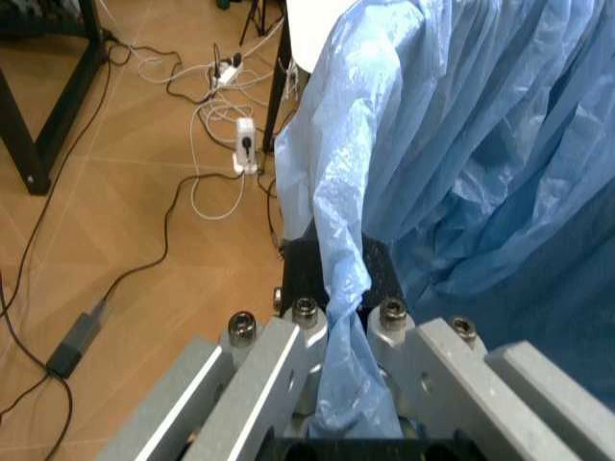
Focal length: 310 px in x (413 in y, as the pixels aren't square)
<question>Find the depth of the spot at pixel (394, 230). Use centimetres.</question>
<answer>17.6 centimetres</answer>
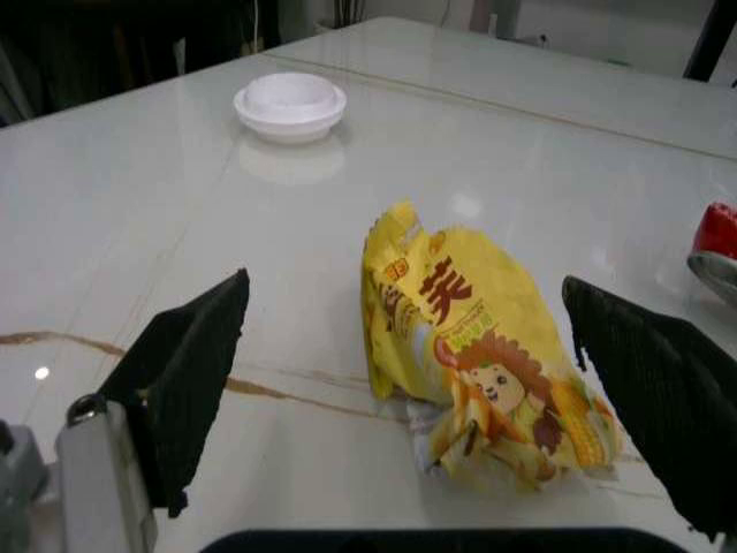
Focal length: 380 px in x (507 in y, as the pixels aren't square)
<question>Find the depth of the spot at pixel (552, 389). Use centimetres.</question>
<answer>11.1 centimetres</answer>
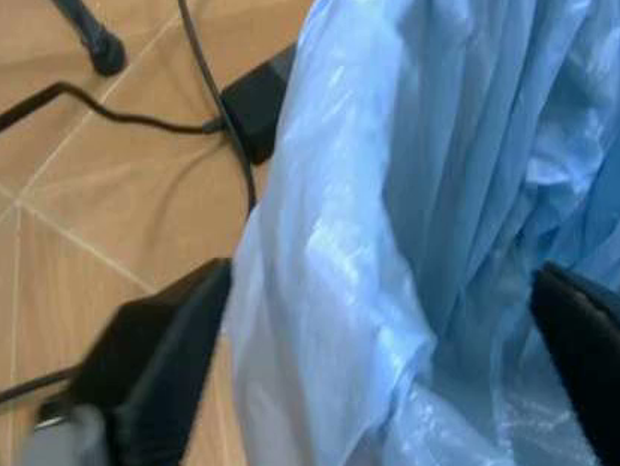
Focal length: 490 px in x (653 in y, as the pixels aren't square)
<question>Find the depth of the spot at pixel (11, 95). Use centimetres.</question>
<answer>47.2 centimetres</answer>
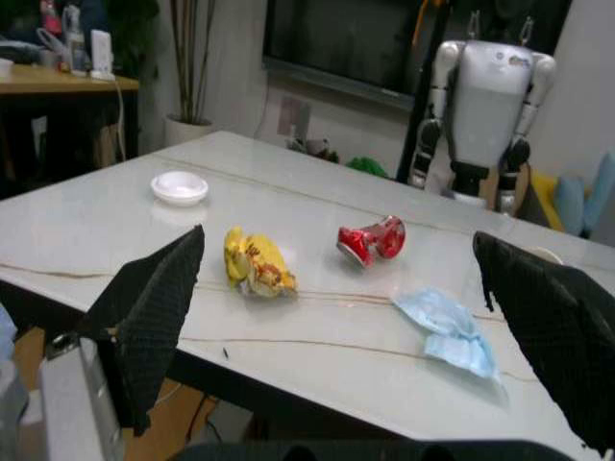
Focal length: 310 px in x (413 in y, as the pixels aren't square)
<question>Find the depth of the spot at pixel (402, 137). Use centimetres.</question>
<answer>241.6 centimetres</answer>
